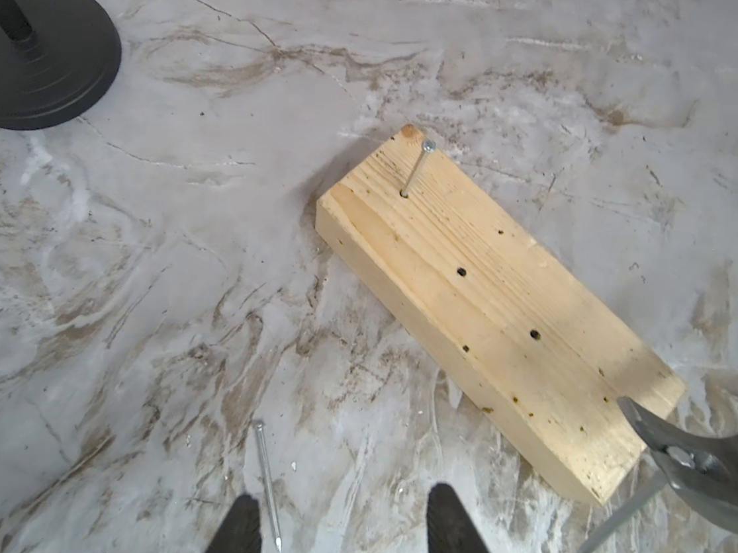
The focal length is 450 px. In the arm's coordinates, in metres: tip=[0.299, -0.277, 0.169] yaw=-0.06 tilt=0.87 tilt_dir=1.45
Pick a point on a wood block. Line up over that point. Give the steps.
Wood block: pixel (491, 305)
Going straight down, the gripper lands at: (309, 486)
Error right in the picture: about 0.093 m
Error up in the picture: about 0.082 m
Picture right, in the arm's axes = (cos(yaw), sin(yaw)) = (cos(-0.06), sin(-0.06)) = (0.998, -0.060)
Picture up, in the arm's axes = (-sin(yaw), cos(yaw)) = (0.060, 0.998)
Move = error right * picture right + error up * picture up = 0.093 * (0.998, -0.060) + 0.082 * (0.060, 0.998) = (0.098, 0.076) m
New position = tip + move = (0.299, -0.277) + (0.098, 0.076) = (0.397, -0.201) m
Length of the move = sqrt(0.098^2 + 0.076^2) = 0.124 m
Already lined up (within 0.02 m)? 0.124 >= 0.02, so no
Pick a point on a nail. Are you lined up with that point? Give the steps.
Nail: pixel (619, 514)
Going straight down, the gripper lands at: (309, 486)
Error right in the picture: about 0.158 m
Error up in the picture: about -0.013 m
Picture right, in the arm's axes = (cos(yaw), sin(yaw)) = (cos(-0.06), sin(-0.06)) = (0.998, -0.060)
Picture up, in the arm's axes = (-sin(yaw), cos(yaw)) = (0.060, 0.998)
Move = error right * picture right + error up * picture up = 0.158 * (0.998, -0.060) + (-0.013) * (0.060, 0.998) = (0.157, -0.022) m
New position = tip + move = (0.299, -0.277) + (0.157, -0.022) = (0.456, -0.299) m
Length of the move = sqrt(0.157^2 + (-0.022)^2) = 0.159 m
Lined up (within 0.02 m)? 0.159 >= 0.02, so no
